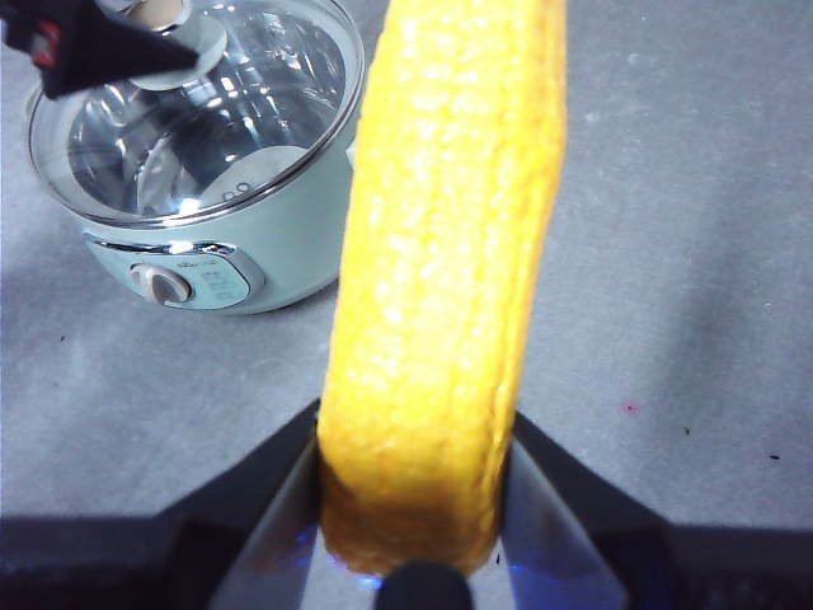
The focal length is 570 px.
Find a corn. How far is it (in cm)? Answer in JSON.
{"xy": [446, 268], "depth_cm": 10.9}
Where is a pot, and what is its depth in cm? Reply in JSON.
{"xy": [211, 192], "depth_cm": 51.8}
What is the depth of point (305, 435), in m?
0.123
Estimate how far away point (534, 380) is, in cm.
41.1
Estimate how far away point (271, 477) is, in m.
0.104
